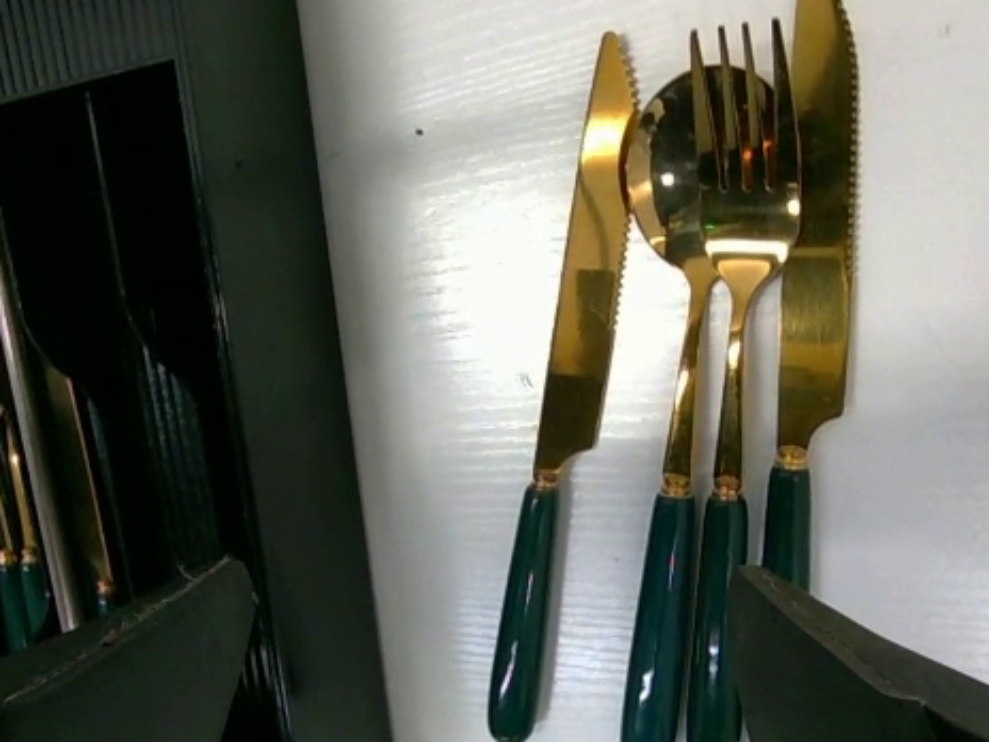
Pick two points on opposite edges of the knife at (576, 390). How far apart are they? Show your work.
Actual size ≈ 1.6 cm
Edge pixels: (546, 386), (603, 395)
Size in the image = √((603 - 546)² + (395 - 386)²) = 58 px
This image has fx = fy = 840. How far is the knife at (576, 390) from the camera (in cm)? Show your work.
Distance = focal length × actual size / size in the image = 840 × 1.6 / 58 = 23.2 cm
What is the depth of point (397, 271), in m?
0.241
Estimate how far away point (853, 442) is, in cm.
20.6
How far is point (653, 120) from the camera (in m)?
0.194
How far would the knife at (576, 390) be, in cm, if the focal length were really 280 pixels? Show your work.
Distance = focal length × actual size / size in the image = 280 × 1.6 / 58 = 7.7 cm
